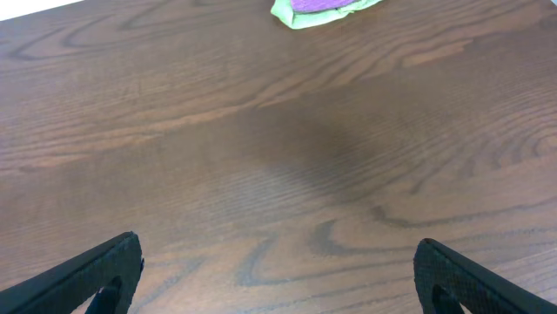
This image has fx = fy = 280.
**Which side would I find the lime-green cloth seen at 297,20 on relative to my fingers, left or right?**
Right

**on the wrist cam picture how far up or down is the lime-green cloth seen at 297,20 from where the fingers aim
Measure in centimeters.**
8.1 cm up

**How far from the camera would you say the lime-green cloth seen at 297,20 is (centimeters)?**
45.9 cm

